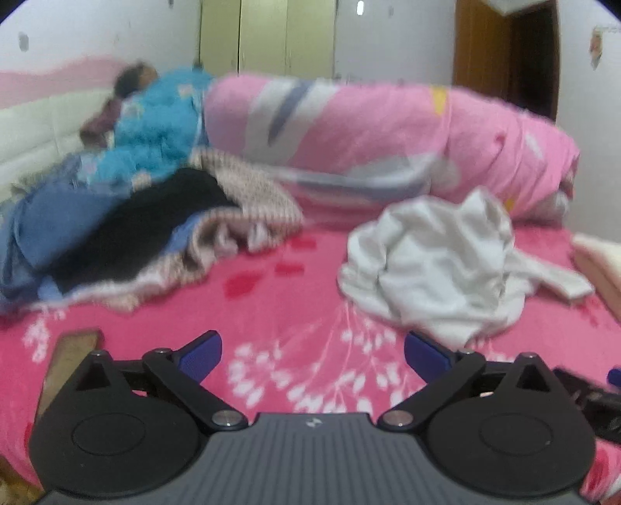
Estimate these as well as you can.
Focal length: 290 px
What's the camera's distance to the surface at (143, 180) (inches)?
18.6 inches
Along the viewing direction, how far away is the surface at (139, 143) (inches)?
27.3 inches
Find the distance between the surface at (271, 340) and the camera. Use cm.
31.0 centimetres
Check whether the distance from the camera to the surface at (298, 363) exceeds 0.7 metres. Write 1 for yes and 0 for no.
0
